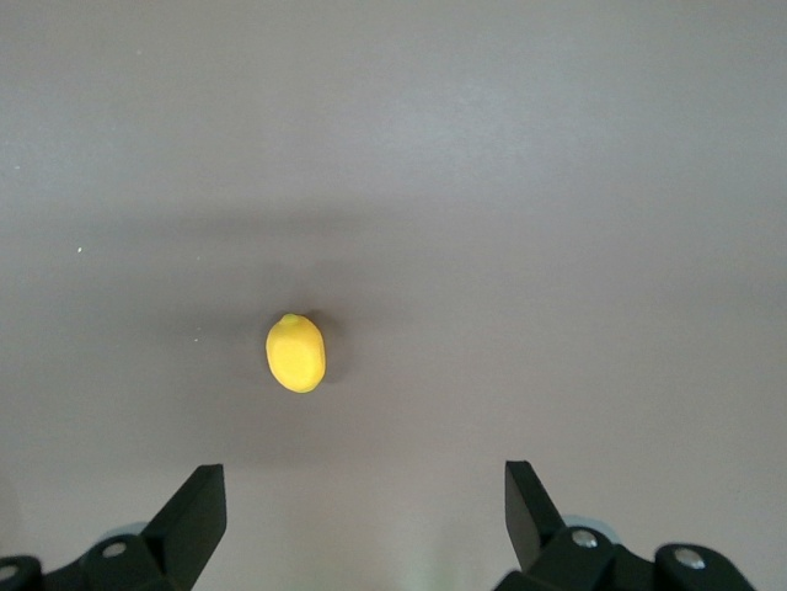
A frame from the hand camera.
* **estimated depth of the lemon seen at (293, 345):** 20.1 in
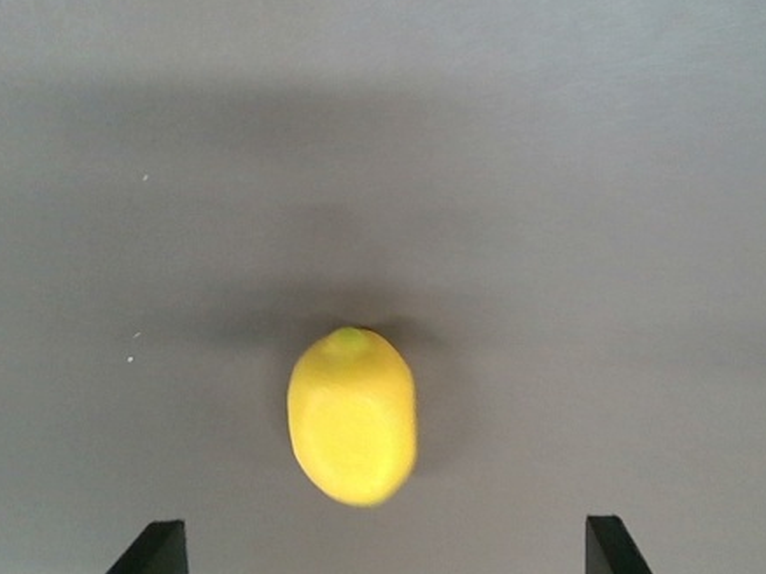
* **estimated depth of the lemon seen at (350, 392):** 11.9 in
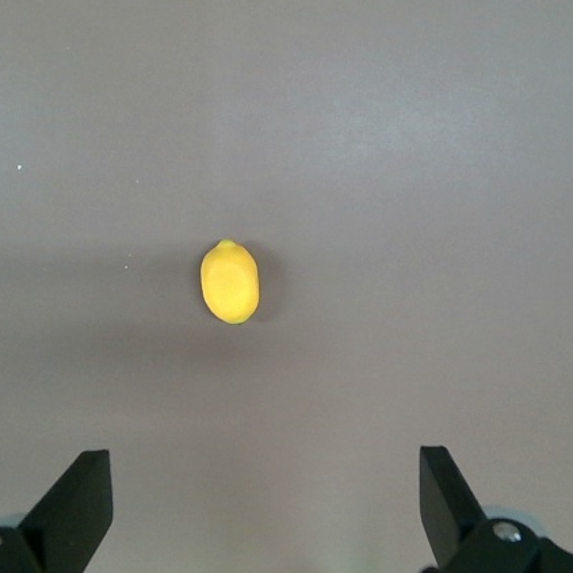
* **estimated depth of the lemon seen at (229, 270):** 21.5 in
